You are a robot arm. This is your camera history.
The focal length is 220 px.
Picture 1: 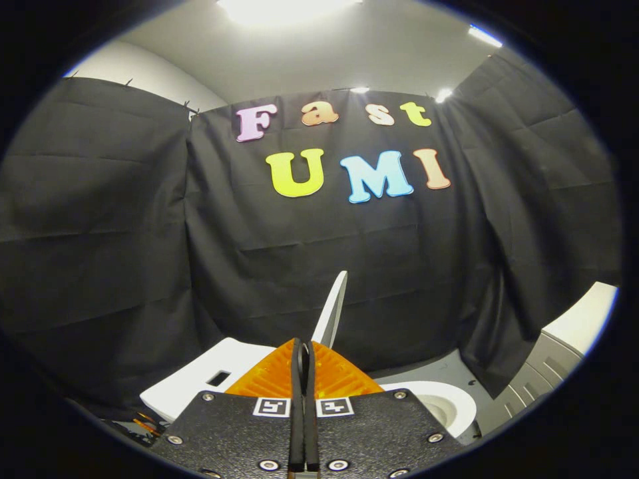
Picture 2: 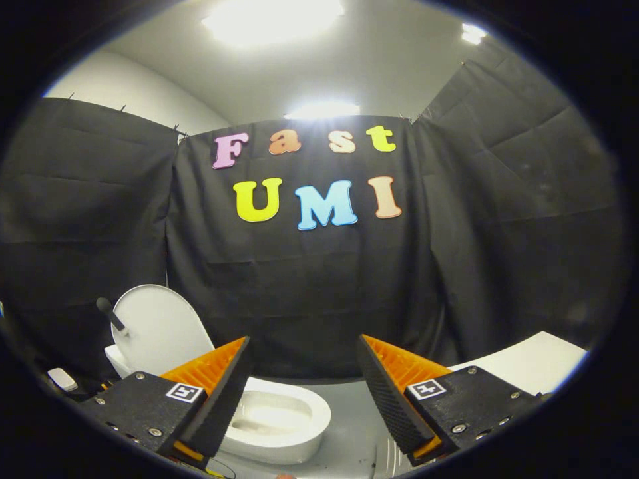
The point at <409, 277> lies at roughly 1.172 metres from the camera.
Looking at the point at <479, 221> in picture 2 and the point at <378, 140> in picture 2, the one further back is the point at <378, 140> in picture 2.
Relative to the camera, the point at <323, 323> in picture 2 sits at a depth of 1.167 metres.
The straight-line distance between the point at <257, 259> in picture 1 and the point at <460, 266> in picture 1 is 1.131 metres.
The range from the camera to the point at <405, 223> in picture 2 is 1.217 metres.
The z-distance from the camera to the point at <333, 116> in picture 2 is 1.449 metres.
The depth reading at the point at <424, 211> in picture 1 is 1.085 metres.
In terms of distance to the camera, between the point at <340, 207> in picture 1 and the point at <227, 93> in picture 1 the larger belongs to the point at <227, 93> in picture 1.
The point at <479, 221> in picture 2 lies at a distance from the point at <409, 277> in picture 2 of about 0.564 metres.
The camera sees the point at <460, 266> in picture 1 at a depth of 1.051 metres.
